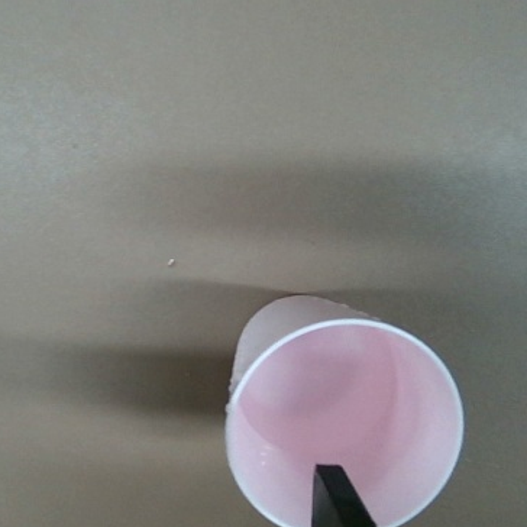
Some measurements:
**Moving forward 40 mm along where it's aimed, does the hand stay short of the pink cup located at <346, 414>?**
Yes.

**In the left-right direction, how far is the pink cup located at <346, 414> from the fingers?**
Right by 83 mm.

